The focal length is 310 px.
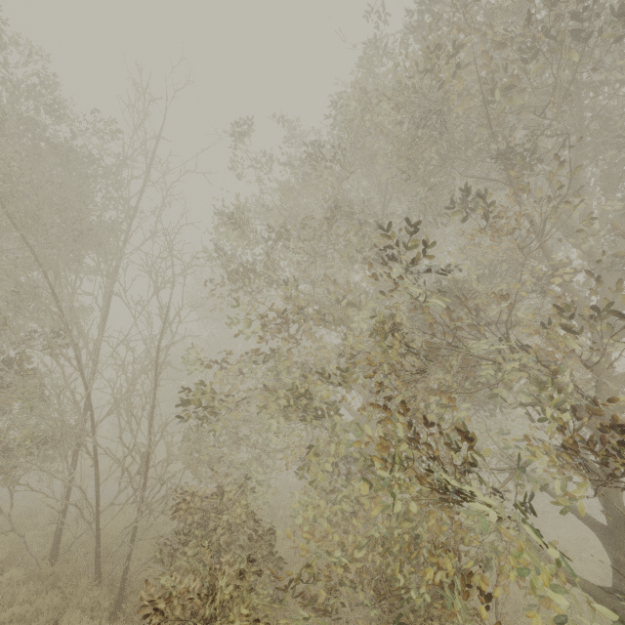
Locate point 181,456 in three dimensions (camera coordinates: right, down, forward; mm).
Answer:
(-3008, 3299, 7156)

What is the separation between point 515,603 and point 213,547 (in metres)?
7.91

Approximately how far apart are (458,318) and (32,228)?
9.54m

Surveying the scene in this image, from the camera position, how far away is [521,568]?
246 cm

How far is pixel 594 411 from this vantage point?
3.34 m

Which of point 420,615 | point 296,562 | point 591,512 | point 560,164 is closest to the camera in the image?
point 560,164

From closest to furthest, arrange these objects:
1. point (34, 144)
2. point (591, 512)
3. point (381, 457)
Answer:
1. point (381, 457)
2. point (34, 144)
3. point (591, 512)

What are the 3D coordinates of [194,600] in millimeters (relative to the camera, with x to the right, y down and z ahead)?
(-1512, 3696, 4016)

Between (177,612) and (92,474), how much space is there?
48.9ft

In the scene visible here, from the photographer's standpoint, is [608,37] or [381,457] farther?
[608,37]

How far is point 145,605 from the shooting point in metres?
3.73

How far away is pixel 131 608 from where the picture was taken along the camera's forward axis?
6230 mm

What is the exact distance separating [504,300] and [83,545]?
1221 cm

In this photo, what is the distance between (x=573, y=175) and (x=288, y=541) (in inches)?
439

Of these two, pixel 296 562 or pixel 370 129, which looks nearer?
pixel 370 129

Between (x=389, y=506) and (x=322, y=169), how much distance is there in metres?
7.56

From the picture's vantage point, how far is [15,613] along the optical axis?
614 cm

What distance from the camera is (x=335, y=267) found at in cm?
830

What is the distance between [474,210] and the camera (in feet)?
15.5

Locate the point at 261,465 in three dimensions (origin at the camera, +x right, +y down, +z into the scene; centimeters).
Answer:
(-175, 520, 1064)

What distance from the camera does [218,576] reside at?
4.72 meters

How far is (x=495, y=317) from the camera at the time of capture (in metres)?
6.39

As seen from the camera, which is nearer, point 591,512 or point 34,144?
point 34,144
